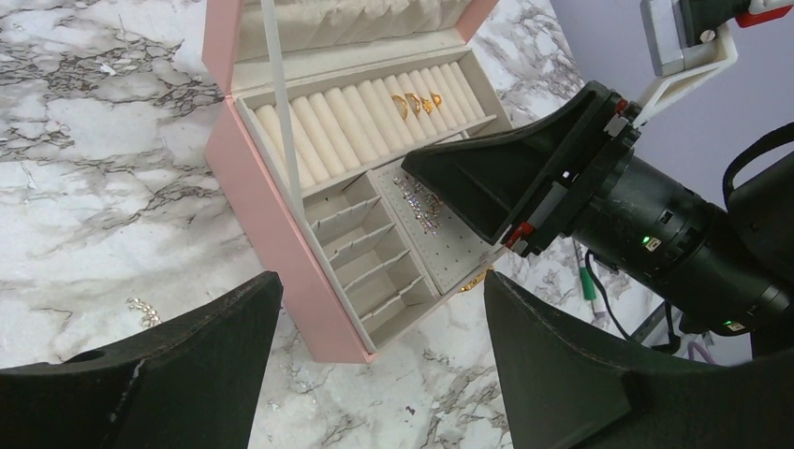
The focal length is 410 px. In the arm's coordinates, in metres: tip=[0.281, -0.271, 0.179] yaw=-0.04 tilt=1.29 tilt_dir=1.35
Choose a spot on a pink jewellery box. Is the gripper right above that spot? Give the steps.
Pink jewellery box: pixel (373, 254)
Where the gripper would land: (256, 328)
Gap right in the picture ~ 0.059 m
Gap up in the picture ~ 0.049 m
Picture right, in the arm's axes = (cos(yaw), sin(yaw)) = (cos(-0.04), sin(-0.04)) = (0.999, -0.040)
Picture up, in the arm's axes = (-sin(yaw), cos(yaw)) = (0.040, 0.999)
Move = gap right * picture right + gap up * picture up = 0.059 * (0.999, -0.040) + 0.049 * (0.040, 0.999) = (0.061, 0.047) m
Goal = tip + move = (0.281, -0.271) + (0.061, 0.047) = (0.342, -0.224) m
Distance to move = sqrt(0.061**2 + 0.047**2) = 0.077 m
Lined up (within 0.02 m)? 0.077 >= 0.02, so no
